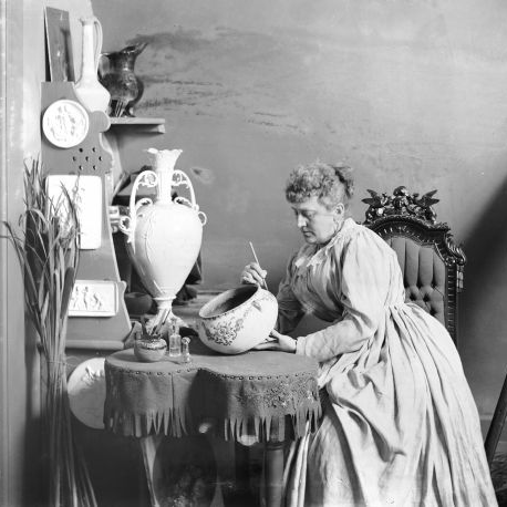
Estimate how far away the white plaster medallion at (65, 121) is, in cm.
324.8
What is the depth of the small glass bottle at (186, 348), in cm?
277.7
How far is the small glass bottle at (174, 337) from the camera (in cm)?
281.1
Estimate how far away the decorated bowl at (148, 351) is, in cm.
274.4
